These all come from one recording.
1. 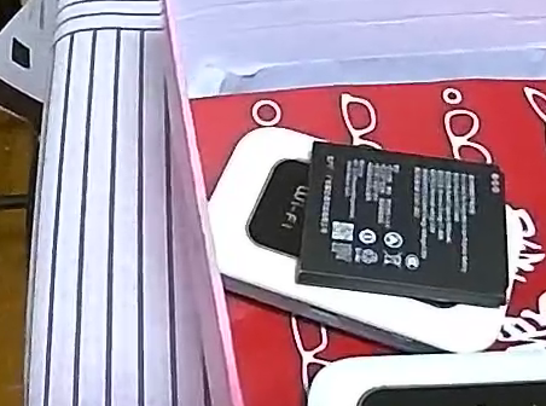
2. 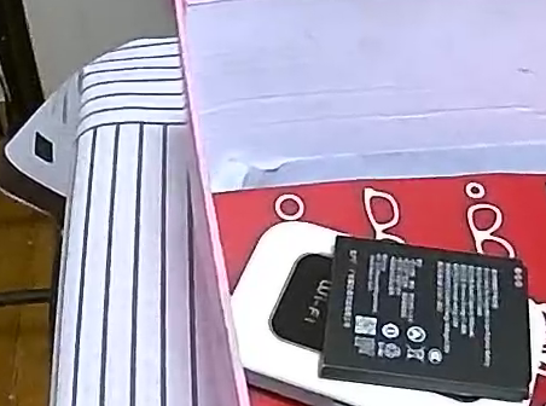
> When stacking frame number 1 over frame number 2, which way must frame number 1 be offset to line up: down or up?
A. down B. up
A.
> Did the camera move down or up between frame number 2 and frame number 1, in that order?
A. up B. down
B.
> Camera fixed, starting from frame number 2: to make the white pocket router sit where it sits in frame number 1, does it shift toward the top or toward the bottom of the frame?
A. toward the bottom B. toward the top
B.
